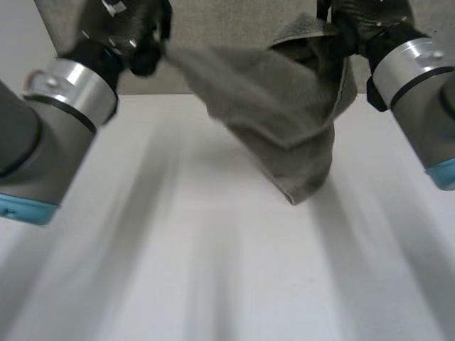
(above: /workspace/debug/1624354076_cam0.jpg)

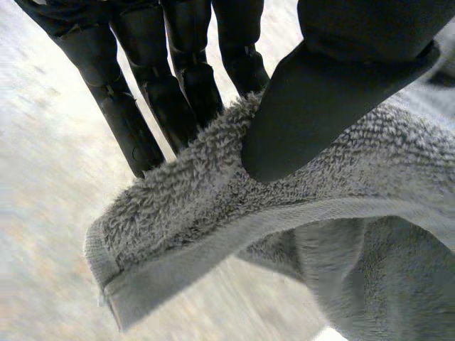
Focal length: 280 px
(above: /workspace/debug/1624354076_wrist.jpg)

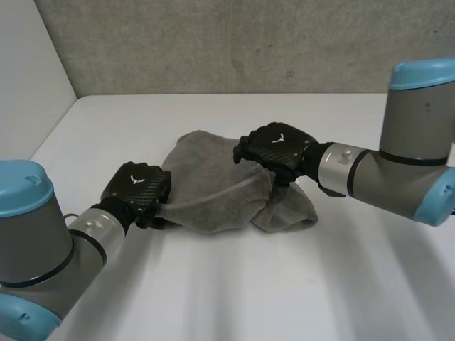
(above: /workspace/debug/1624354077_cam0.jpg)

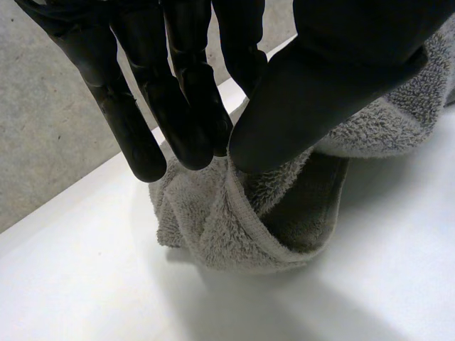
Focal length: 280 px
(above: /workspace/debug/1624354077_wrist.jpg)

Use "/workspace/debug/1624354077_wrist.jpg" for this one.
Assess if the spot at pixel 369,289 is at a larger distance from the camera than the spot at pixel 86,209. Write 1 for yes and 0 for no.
0

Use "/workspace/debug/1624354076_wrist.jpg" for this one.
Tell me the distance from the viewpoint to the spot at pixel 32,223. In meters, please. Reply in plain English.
The camera is separated from the spot at pixel 32,223 by 0.545 m.

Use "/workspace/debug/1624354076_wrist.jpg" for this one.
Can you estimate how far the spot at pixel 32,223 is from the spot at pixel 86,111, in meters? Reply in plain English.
Measured point to point, the spot at pixel 86,111 and the spot at pixel 32,223 are 0.265 m apart.

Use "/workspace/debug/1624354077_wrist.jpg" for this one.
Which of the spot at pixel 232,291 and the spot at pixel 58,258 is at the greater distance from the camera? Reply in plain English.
As for the spot at pixel 232,291 and the spot at pixel 58,258, the farther away is the spot at pixel 58,258.

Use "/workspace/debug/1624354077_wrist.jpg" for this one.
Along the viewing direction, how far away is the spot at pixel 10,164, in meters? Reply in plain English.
The camera's distance to the spot at pixel 10,164 comes out to 0.566 m.

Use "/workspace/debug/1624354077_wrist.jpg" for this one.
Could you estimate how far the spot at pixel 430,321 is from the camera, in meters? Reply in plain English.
Looking through the camera, the spot at pixel 430,321 is about 0.167 m away.

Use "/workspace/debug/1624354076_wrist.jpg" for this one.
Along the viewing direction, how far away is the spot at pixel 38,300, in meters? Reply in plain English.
Looking through the camera, the spot at pixel 38,300 is about 0.512 m away.

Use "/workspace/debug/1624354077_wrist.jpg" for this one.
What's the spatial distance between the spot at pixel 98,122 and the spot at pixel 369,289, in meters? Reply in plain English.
Taking depth into account, the spot at pixel 98,122 and the spot at pixel 369,289 are 0.625 m apart.

